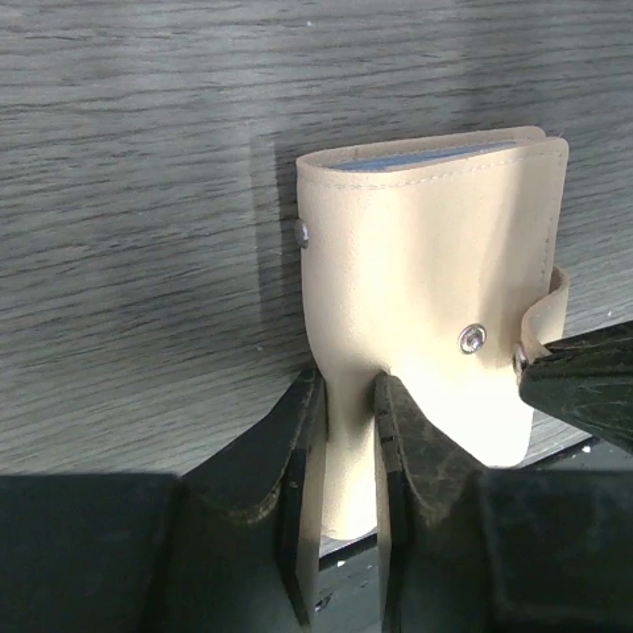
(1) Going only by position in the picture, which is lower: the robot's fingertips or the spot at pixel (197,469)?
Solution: the spot at pixel (197,469)
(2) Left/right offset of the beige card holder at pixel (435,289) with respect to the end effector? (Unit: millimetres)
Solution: right 22 mm
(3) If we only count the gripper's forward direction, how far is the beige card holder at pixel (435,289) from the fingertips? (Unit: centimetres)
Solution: 1.2 cm
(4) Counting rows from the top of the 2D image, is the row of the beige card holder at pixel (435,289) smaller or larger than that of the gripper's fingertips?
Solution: smaller
